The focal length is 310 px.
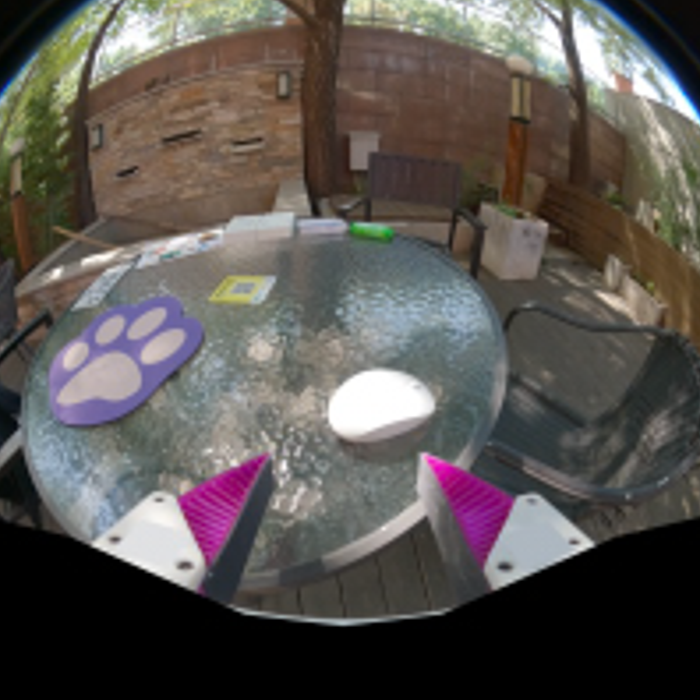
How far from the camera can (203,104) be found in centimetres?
208.0

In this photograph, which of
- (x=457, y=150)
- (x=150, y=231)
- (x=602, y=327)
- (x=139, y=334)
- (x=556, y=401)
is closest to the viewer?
(x=139, y=334)

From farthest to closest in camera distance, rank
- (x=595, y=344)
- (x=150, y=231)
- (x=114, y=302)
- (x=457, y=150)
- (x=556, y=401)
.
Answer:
1. (x=457, y=150)
2. (x=150, y=231)
3. (x=595, y=344)
4. (x=556, y=401)
5. (x=114, y=302)

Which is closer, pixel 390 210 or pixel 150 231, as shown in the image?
pixel 390 210

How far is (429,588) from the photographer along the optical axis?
0.68 metres

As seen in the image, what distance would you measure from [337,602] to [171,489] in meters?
0.75

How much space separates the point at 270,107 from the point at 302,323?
315.4cm

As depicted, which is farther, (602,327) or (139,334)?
(602,327)

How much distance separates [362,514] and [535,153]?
4.79 m

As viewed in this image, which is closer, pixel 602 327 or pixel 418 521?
pixel 418 521

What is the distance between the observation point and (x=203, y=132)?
2.30 m

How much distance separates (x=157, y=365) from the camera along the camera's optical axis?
0.31 meters

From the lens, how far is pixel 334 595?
2.187 ft

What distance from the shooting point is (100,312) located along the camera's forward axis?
0.41 meters

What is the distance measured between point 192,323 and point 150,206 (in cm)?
342.8

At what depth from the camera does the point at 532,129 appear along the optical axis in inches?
109.77

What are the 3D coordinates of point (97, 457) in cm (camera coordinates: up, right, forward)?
(-10.9, -25.0, 21.2)

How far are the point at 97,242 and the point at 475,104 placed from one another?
4.58 meters

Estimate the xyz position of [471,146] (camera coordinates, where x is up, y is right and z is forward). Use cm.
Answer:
(250.5, 152.9, 298.9)

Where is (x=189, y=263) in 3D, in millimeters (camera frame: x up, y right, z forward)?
(172, -320, 540)

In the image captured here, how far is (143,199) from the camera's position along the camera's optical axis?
2575mm

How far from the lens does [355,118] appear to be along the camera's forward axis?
2644 mm

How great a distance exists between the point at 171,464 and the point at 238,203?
3.32 m
